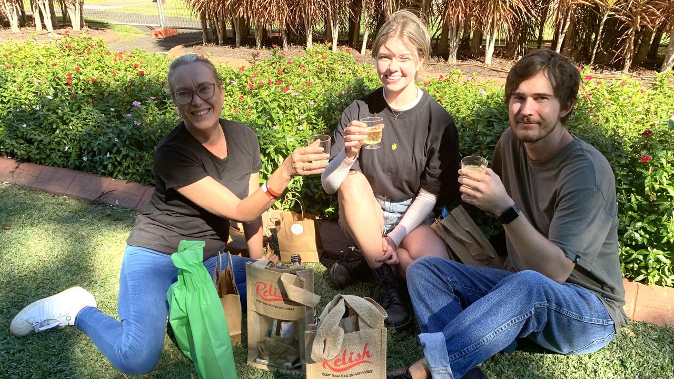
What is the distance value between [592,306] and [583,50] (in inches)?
303

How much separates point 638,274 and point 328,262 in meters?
2.03

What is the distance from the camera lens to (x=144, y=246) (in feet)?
8.84

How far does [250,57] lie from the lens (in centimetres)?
1012

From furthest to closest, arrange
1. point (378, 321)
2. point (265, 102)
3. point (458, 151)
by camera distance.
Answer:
1. point (265, 102)
2. point (458, 151)
3. point (378, 321)

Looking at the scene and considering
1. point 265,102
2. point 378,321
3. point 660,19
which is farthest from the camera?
point 660,19

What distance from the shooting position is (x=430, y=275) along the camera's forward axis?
2.46m

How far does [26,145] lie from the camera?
4816 mm

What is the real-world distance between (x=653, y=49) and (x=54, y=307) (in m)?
9.39

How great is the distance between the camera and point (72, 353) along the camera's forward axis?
8.56ft

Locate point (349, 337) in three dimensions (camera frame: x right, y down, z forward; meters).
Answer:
(0.05, 0.63, 1.97)

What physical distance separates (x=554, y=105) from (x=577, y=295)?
88 cm

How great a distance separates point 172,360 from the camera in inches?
101

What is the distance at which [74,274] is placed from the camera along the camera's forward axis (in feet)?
10.9

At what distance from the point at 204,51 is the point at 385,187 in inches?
376

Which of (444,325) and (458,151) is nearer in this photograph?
(444,325)

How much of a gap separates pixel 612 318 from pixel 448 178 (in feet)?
3.80

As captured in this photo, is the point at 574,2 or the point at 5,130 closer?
the point at 5,130

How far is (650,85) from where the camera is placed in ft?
21.2

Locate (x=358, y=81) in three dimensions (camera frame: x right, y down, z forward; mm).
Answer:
(189, -955, 4133)

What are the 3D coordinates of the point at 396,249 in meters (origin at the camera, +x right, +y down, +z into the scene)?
(0.38, 0.38, 2.96)

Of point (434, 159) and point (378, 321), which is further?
point (434, 159)

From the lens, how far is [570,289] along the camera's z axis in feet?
7.00
